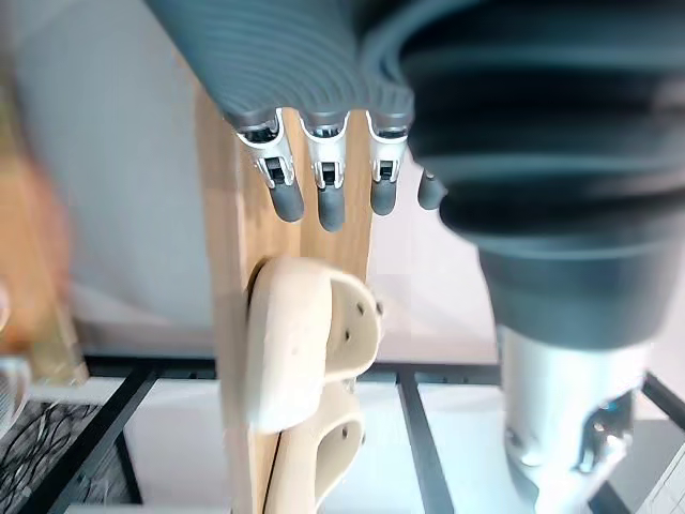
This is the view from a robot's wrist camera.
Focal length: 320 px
lens-to-surface at [600, 107] distance: 4 centimetres
the surface at [610, 130] camera range: 4 centimetres
estimated 3D distance, the surface at [659, 165] to the surface at [246, 481]: 19 centimetres
